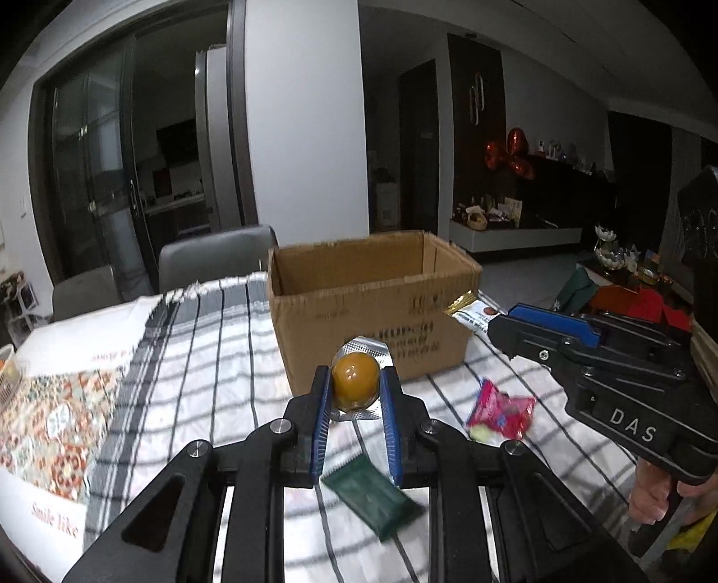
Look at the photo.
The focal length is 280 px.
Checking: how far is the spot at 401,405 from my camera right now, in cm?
8.7 centimeters
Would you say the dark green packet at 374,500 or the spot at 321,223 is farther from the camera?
the spot at 321,223
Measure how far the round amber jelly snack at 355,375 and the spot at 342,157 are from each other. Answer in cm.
140.1 centimeters
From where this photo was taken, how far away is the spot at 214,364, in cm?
38.2 centimeters
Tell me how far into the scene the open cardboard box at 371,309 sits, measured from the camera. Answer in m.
0.272 meters
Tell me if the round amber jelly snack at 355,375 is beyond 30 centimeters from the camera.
nope
